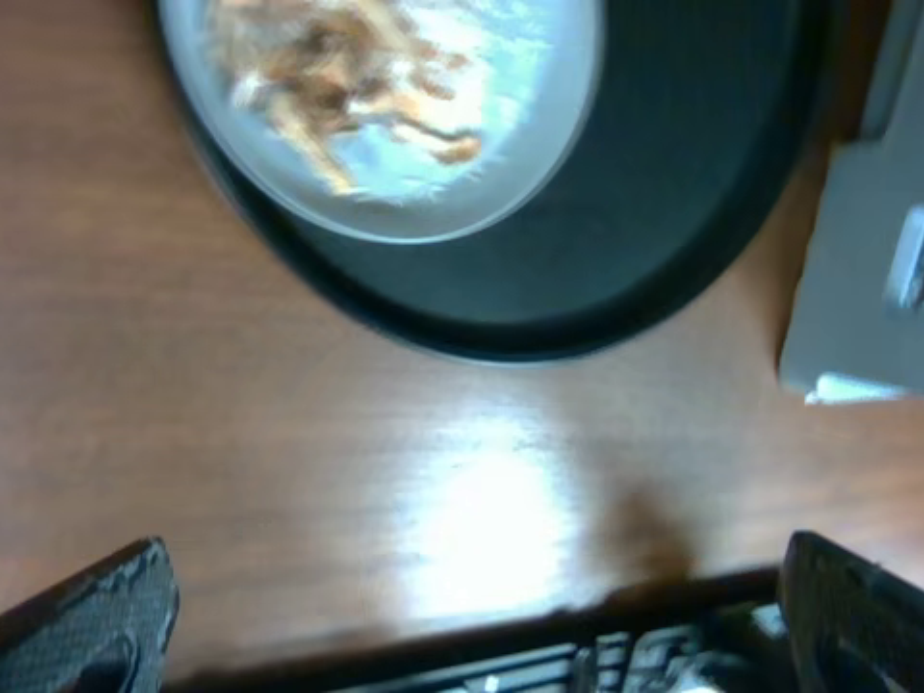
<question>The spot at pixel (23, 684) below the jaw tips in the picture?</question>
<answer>Yes</answer>
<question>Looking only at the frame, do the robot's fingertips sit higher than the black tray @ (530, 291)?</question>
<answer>No</answer>
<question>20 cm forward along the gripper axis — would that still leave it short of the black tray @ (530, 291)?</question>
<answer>Yes</answer>
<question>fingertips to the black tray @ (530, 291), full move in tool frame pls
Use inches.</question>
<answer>Right: 1.0 in, down: 2.1 in, forward: 10.1 in</answer>
